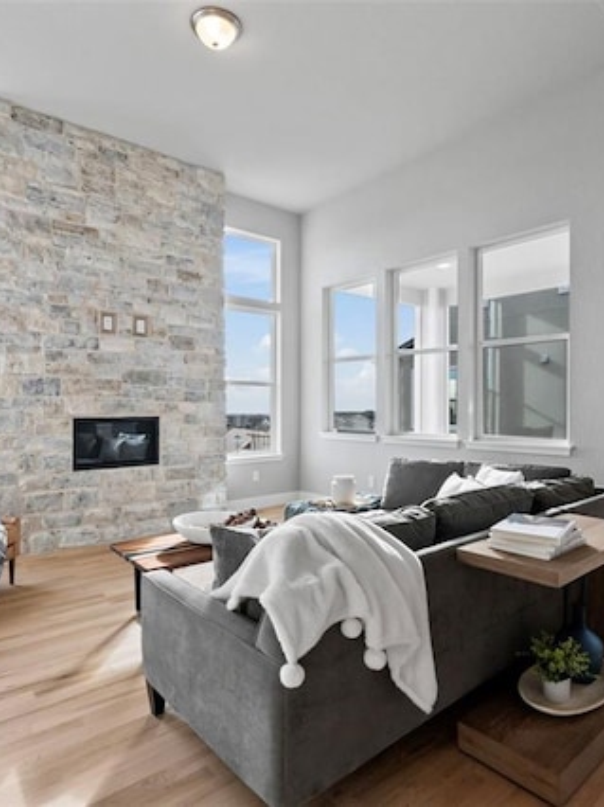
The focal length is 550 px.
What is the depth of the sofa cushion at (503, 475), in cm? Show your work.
Edges: (475, 476), (523, 476)
True span ≈ 28.5 cm
Span in the image = 523 - 475 = 48 px
Depth = focal length · true span / span in the image = 550 · 28.5 / 48 = 326.6 cm
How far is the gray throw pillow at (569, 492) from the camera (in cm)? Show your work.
Edges: (533, 499), (593, 481)
True span ≈ 30.5 cm
Span in the image = √((593 - 533)² + (499 - 481)²) = 63 px
Depth = focal length · true span / span in the image = 550 · 30.5 / 63 = 266.3 cm
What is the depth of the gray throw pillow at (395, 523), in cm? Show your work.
Edges: (359, 515), (435, 541)
True span ≈ 28.3 cm
Span in the image = √((435 - 359)² + (541 - 515)²) = 80 px
Depth = focal length · true span / span in the image = 550 · 28.3 / 80 = 194.6 cm
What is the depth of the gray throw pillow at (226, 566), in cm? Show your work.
Edges: (238, 528), (237, 613)
True span ≈ 28.5 cm
Span in the image = √((238 - 237)² + (613 - 528)²) = 85 px
Depth = focal length · true span / span in the image = 550 · 28.5 / 85 = 184.4 cm
